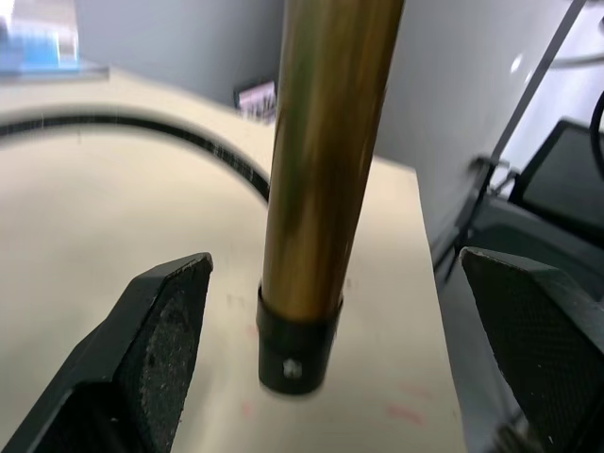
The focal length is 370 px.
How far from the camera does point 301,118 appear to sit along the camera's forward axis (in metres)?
0.085

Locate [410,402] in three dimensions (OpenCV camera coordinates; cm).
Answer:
(6.1, 10.0, 20.9)

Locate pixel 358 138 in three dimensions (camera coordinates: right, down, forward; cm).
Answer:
(1.3, -2.0, 8.6)

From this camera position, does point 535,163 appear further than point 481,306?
Yes

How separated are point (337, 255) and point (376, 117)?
0.038m

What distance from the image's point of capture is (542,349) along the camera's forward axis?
70mm

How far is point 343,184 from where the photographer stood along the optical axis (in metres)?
0.088

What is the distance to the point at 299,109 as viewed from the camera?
0.084 metres

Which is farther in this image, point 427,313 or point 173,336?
point 427,313

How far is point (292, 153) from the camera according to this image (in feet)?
0.289

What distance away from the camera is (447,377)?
0.233m

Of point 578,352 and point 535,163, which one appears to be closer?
point 578,352

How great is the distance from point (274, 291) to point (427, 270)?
10.62 inches

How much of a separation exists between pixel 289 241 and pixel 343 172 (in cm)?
2.4

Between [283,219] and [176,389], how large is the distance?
45mm

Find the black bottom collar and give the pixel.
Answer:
(294, 338)

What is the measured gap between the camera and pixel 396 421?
0.195 meters

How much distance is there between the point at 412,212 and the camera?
0.461 metres
